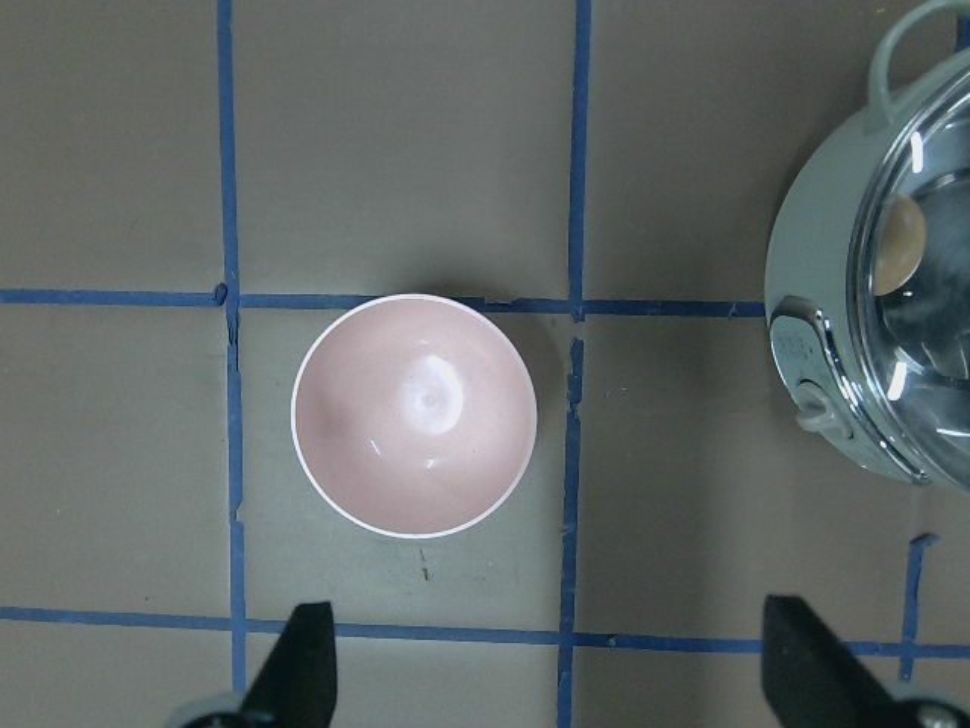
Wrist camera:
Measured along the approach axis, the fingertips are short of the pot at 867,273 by 19.5 centimeters.
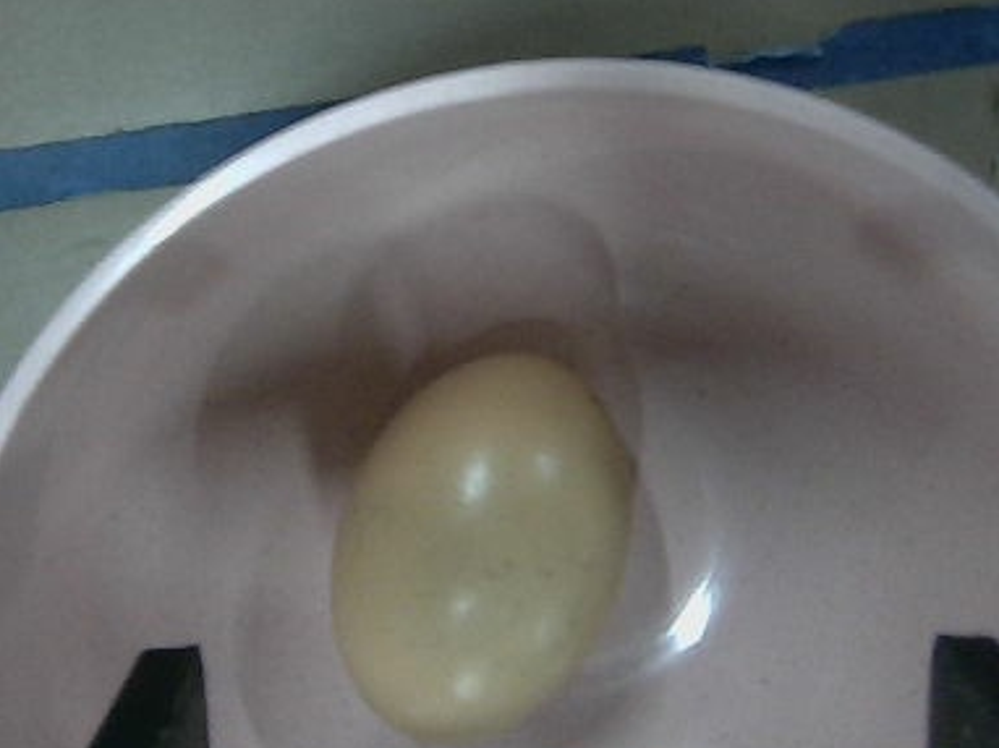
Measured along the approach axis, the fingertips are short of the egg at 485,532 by 1.7 centimeters.
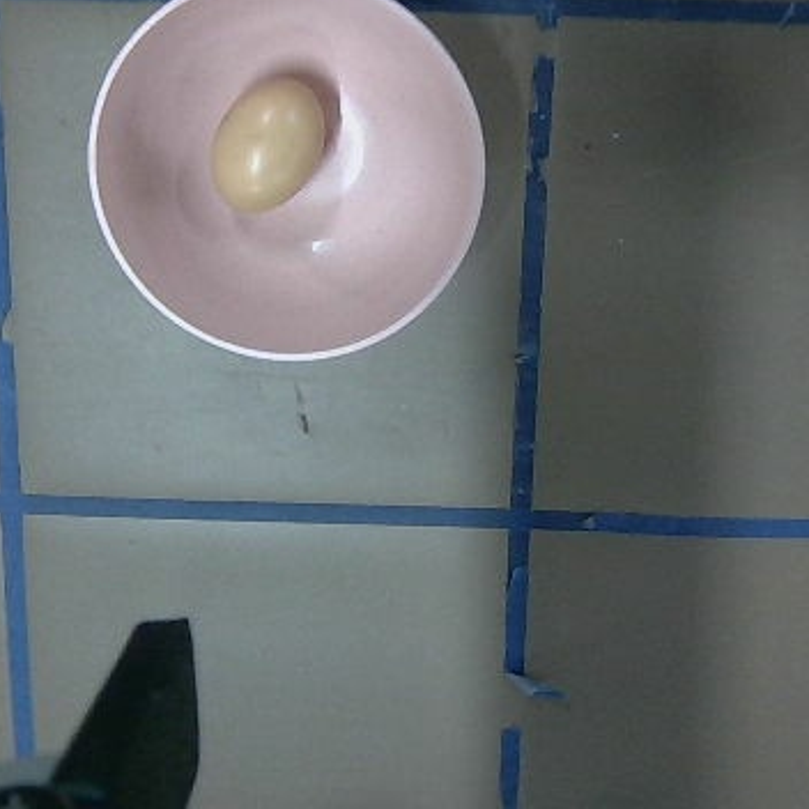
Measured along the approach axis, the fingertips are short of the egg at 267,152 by 28.2 centimeters.
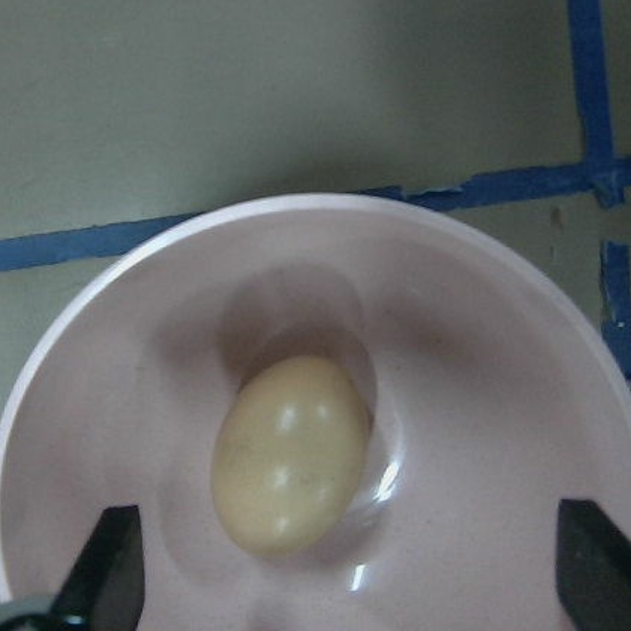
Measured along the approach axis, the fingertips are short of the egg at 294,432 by 3.4 centimeters.
